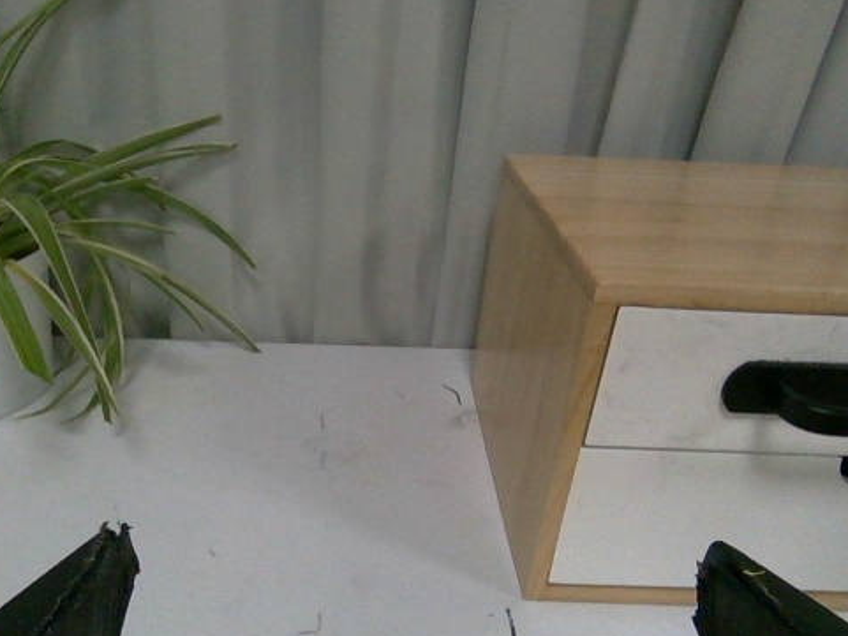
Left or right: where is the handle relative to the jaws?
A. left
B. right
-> B.
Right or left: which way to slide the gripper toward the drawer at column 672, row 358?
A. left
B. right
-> B.
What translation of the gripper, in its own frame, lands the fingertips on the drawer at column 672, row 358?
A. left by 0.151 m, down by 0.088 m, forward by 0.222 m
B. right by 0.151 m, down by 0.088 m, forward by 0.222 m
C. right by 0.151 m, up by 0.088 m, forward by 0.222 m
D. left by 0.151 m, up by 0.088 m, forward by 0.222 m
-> B.
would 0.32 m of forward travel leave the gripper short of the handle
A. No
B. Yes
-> A.
